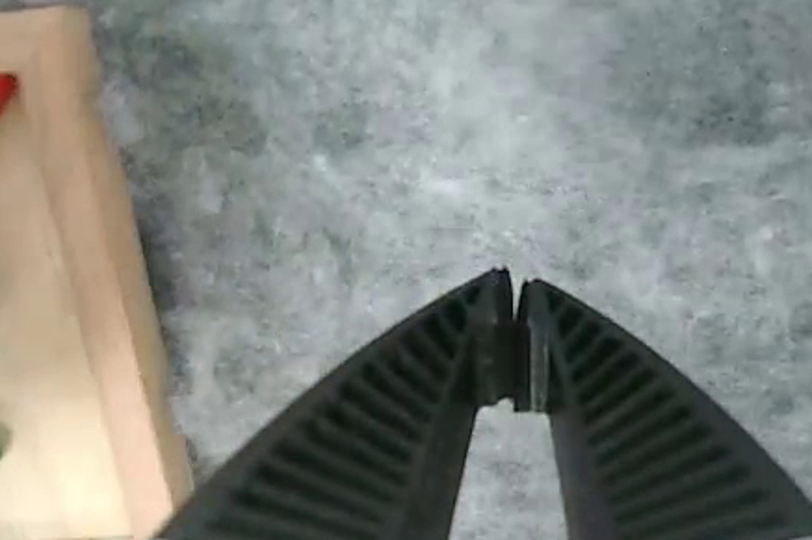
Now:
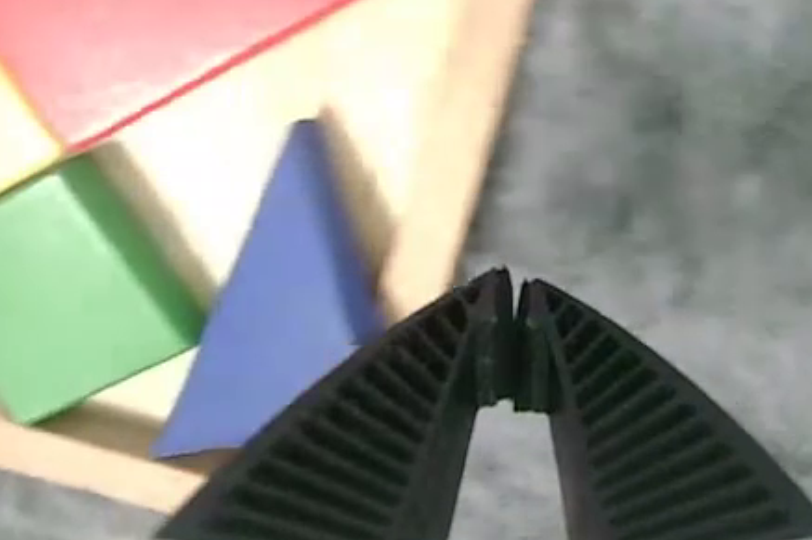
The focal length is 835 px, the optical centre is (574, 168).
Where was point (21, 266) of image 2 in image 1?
out of view
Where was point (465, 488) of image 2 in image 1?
hidden
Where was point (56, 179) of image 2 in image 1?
out of view
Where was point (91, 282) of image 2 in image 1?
out of view
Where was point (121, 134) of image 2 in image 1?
out of view
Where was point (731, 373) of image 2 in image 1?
hidden
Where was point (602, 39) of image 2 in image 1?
[176, 97]
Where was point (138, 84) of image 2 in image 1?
out of view
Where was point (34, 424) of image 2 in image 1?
out of view
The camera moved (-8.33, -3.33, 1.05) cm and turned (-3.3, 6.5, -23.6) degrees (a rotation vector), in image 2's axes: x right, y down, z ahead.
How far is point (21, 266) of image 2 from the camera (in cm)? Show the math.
Match in image 1: out of view, so can't triangulate
Depth by eye ~ 13.6 cm
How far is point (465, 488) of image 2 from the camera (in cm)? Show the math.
Match in image 1: hidden, so can't triangulate
Depth by eye ~ 16.0 cm
